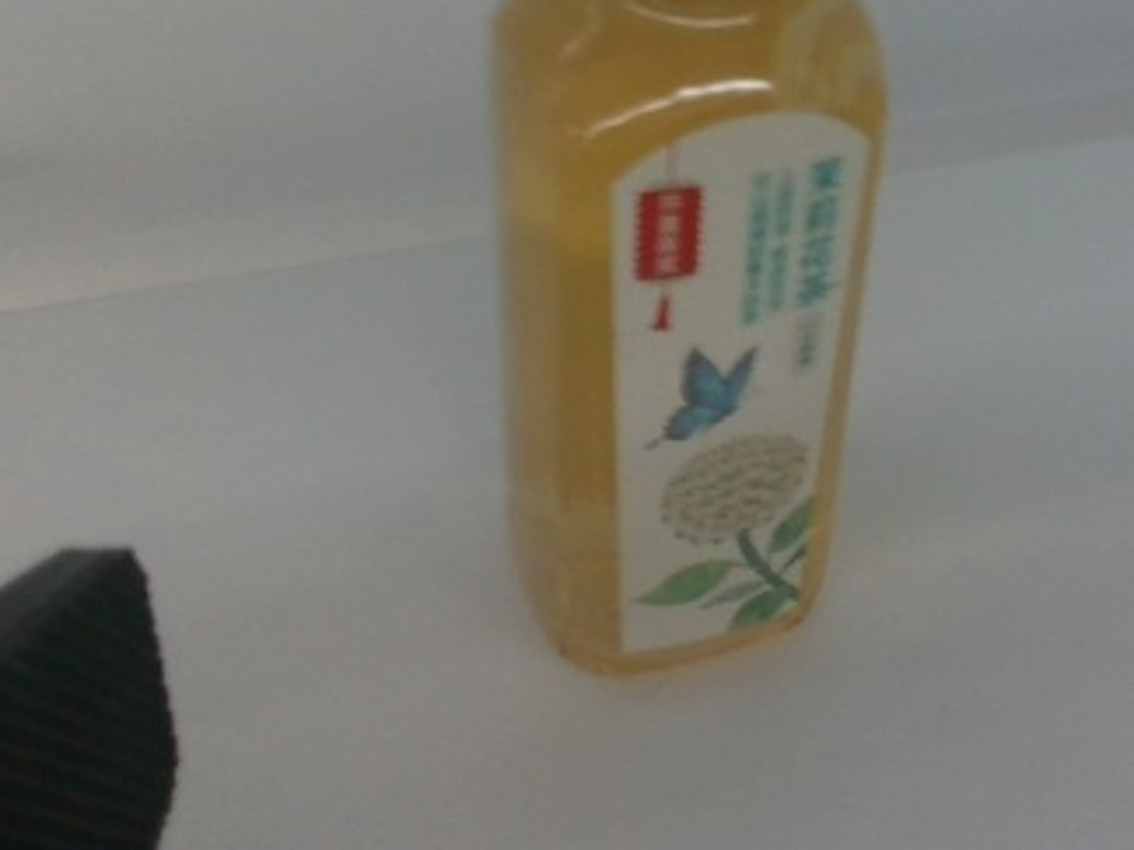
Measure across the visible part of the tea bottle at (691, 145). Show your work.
Actual size ~ 6.3 cm
Opposite edges: (498, 145), (880, 145)
Apparent size = 880 - 498 = 382 px
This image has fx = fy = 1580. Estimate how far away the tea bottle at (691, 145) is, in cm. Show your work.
Distance = focal length * actual size / apparent size = 1580 * 6.3 / 382 = 26.1 cm
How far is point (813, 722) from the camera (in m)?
0.31
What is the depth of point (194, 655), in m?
0.32
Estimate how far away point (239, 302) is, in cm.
41.0
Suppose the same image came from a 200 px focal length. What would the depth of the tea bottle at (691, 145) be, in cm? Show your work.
Distance = focal length * actual size / apparent size = 200 * 6.3 / 382 = 3.3 cm
